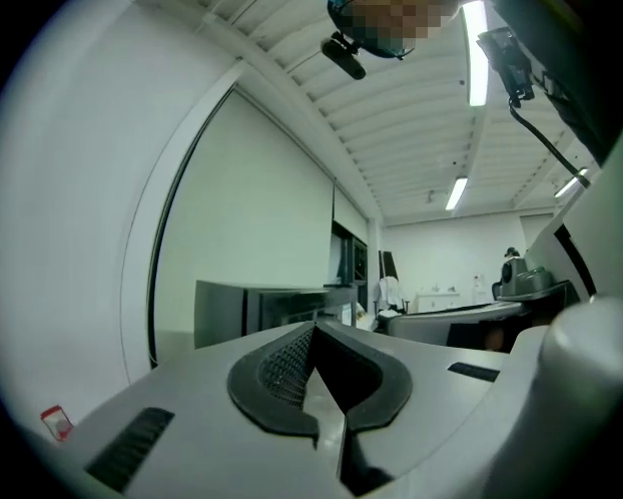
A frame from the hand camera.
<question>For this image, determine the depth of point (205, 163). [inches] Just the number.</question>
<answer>30.6</answer>
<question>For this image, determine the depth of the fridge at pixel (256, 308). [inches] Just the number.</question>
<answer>8.4</answer>
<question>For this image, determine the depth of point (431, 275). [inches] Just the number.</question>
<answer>137.1</answer>
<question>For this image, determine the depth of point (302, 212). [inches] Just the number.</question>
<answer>63.5</answer>
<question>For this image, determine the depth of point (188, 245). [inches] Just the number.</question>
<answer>27.8</answer>
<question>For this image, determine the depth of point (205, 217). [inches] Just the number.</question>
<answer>31.3</answer>
